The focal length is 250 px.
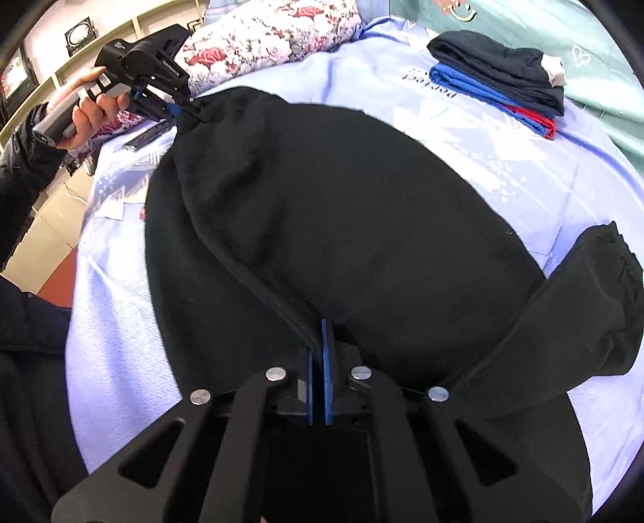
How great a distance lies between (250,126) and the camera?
22.0 centimetres

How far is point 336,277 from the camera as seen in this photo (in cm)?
14.7

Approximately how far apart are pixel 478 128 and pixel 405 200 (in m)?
0.219

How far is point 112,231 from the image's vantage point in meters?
0.188

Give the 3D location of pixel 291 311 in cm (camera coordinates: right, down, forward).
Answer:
(-1.5, 2.5, 12.8)

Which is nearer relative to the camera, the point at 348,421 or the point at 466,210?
the point at 348,421

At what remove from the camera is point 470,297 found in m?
0.131

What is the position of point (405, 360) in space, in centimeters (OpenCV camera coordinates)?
(4.8, 5.4, 12.4)

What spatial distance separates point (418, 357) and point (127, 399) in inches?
7.48

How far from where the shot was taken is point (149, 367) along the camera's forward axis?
0.402ft

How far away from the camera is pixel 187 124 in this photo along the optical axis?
229mm

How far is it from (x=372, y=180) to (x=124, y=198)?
27.3 centimetres

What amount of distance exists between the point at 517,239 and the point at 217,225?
22.5 cm

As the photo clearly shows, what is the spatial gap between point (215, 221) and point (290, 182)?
2.50 inches

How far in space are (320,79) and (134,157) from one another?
1.119 feet

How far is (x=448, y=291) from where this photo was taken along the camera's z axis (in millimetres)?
134

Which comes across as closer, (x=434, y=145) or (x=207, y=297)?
(x=207, y=297)

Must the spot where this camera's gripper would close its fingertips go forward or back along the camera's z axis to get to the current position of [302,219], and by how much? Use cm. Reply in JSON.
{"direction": "forward", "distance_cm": 3.8}

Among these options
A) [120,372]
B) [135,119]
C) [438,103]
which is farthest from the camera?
[135,119]

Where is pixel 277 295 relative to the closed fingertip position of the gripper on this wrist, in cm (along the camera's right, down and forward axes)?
(-2.4, -1.9, 0.6)

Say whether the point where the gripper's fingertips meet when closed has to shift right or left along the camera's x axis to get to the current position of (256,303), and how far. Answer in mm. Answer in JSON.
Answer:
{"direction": "left", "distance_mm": 38}

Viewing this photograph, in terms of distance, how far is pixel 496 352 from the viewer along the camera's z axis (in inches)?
4.58

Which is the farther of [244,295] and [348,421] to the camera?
[244,295]

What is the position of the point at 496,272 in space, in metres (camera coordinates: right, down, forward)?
(0.119, 0.006, 0.135)

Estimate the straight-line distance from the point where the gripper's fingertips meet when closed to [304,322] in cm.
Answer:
1.2

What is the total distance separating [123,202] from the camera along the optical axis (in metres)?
0.213

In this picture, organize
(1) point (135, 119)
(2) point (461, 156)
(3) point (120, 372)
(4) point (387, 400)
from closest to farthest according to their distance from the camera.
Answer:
(4) point (387, 400) < (3) point (120, 372) < (2) point (461, 156) < (1) point (135, 119)
